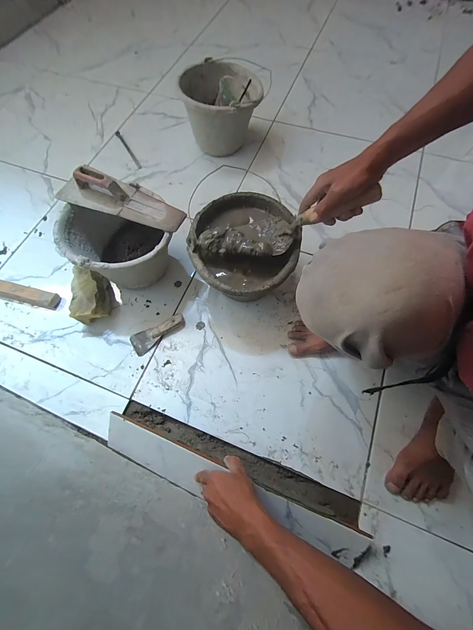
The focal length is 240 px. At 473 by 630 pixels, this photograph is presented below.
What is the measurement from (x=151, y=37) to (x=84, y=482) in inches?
70.76

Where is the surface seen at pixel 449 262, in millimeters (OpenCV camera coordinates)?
(179, -44, 206)

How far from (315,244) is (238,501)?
58.6 centimetres

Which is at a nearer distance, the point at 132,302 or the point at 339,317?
the point at 339,317

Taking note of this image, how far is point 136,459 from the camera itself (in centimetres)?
49.5

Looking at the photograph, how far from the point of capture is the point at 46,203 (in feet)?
2.29

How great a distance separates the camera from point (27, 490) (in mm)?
259

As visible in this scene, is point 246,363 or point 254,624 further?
point 246,363

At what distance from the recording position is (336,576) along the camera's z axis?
0.26 metres

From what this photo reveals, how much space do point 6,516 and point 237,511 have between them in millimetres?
257

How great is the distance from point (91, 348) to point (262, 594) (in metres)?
0.54

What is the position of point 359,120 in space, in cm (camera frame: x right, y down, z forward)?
(42.8, -67.6, 85.2)

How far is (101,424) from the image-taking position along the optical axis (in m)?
0.52

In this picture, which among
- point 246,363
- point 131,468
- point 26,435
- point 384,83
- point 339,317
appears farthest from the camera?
point 384,83

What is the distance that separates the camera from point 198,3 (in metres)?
1.24

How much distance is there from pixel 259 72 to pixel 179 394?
938 mm

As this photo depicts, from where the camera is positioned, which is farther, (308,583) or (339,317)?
(308,583)

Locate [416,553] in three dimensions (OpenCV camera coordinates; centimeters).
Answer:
(31.8, 42.1, 43.2)

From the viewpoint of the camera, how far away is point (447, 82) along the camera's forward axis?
0.29 metres

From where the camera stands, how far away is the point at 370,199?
0.40 meters

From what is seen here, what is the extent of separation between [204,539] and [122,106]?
1352mm

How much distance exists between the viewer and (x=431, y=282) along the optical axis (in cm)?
18.2

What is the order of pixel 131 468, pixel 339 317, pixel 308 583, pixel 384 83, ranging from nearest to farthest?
1. pixel 339 317
2. pixel 308 583
3. pixel 131 468
4. pixel 384 83
